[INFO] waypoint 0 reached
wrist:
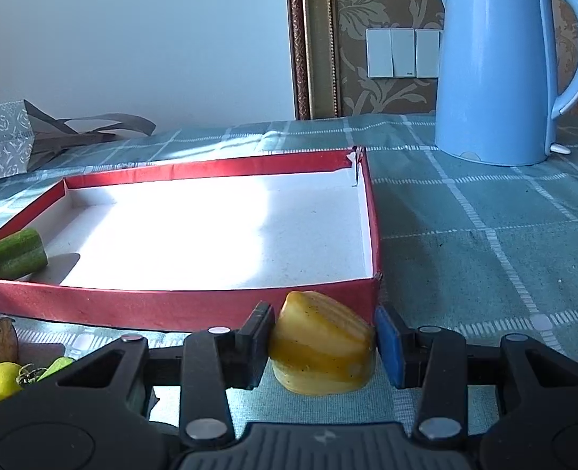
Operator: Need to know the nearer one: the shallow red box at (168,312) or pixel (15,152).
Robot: shallow red box at (168,312)
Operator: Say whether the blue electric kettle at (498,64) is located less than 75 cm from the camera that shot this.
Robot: yes
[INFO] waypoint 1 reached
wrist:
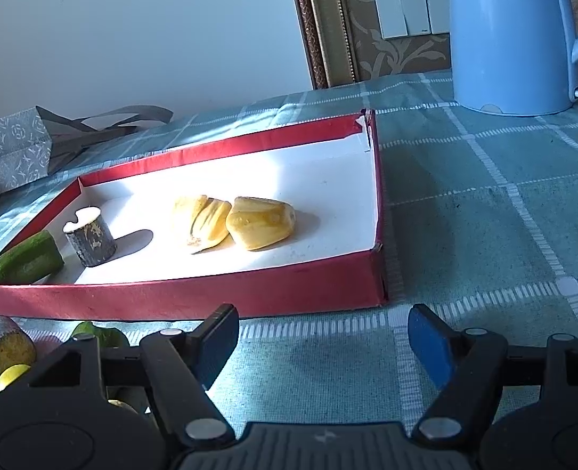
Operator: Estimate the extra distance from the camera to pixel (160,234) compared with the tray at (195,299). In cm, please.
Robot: 10.4
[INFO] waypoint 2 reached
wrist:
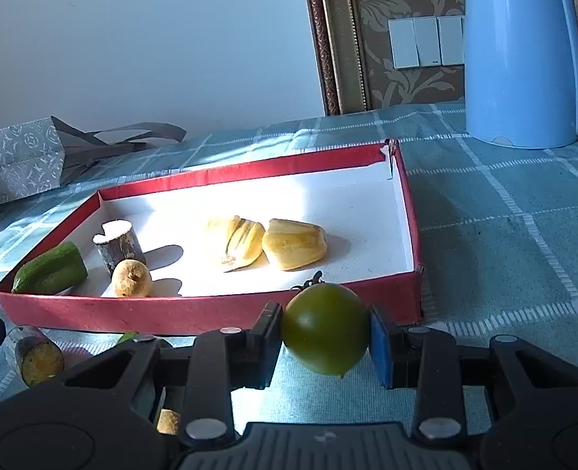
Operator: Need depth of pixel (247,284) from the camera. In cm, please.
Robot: 25.9
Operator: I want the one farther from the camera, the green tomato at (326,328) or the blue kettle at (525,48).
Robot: blue kettle
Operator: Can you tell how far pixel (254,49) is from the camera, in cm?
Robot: 68.0
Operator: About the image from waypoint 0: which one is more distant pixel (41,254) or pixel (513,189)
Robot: pixel (513,189)
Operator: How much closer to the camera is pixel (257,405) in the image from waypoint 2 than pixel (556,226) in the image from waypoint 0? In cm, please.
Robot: 8.7
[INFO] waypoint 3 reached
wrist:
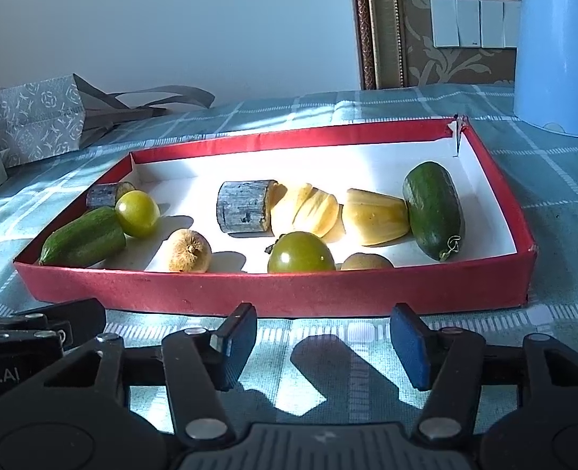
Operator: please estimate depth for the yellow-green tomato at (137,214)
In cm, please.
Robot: 26.7
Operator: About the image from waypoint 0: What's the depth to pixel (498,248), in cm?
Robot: 25.6
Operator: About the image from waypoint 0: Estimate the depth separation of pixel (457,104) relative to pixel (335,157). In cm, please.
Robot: 5.7
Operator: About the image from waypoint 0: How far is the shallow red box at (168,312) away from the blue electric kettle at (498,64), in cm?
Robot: 39.5
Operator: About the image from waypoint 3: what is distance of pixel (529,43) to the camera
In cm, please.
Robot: 35.1
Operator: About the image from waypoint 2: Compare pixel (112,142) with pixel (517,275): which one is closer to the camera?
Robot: pixel (517,275)
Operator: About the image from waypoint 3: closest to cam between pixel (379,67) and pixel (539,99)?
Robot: pixel (539,99)
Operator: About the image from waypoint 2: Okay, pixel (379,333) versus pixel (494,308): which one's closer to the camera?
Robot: pixel (379,333)
